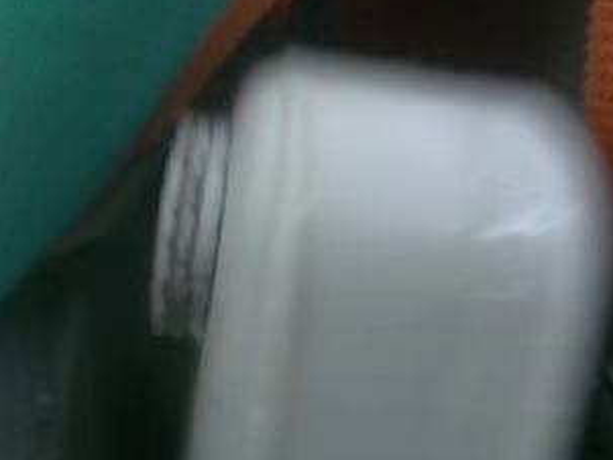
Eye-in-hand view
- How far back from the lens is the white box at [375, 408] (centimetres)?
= 6.0
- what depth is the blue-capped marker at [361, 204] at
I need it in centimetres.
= not in this picture
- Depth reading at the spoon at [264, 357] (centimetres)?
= not in frame
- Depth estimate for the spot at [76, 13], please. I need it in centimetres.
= 6.2
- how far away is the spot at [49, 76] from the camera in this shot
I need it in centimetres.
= 6.2
